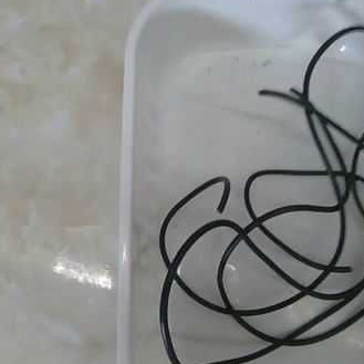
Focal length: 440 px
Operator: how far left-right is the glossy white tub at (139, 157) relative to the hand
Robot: About 3.1 centimetres to the left, I think.
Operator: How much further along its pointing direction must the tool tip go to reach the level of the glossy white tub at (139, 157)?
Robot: Something like 13.0 centimetres.
